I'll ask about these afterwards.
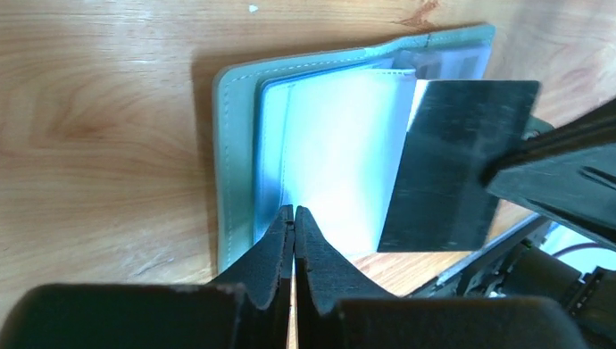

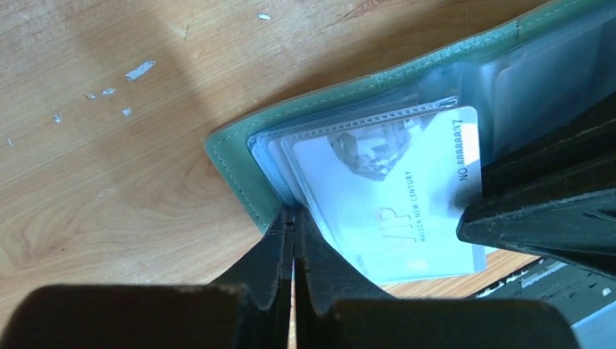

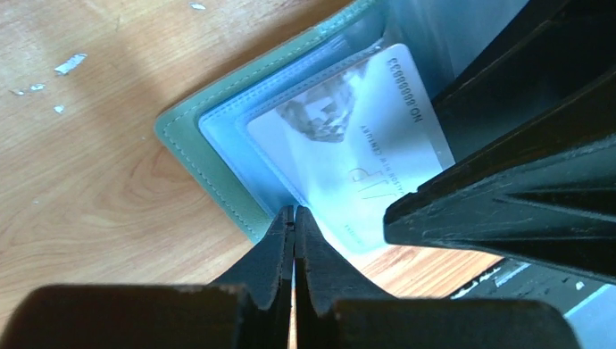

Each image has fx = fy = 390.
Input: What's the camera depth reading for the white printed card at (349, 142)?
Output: 5.2 inches.
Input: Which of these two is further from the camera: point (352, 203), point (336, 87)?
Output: Point (352, 203).
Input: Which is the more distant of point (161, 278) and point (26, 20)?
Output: Point (161, 278).
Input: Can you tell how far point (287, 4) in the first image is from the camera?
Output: 4.7 inches.
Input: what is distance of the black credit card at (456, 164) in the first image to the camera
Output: 6.4 inches.
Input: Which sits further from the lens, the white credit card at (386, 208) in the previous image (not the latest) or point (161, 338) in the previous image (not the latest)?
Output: The white credit card at (386, 208) in the previous image (not the latest).
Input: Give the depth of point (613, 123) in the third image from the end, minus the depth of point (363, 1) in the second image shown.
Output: 1.4 inches.
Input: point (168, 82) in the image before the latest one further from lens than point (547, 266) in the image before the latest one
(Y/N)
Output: N.
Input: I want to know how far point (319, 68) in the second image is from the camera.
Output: 4.9 inches.
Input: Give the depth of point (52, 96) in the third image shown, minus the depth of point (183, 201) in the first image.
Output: -0.9 inches.
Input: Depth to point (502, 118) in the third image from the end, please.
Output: 6.0 inches.
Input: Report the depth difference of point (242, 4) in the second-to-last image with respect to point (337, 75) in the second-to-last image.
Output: -0.9 inches.
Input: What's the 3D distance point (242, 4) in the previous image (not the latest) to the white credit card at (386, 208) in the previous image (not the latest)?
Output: 3.2 inches.
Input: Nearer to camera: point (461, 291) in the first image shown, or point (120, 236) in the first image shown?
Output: Point (120, 236) in the first image shown.
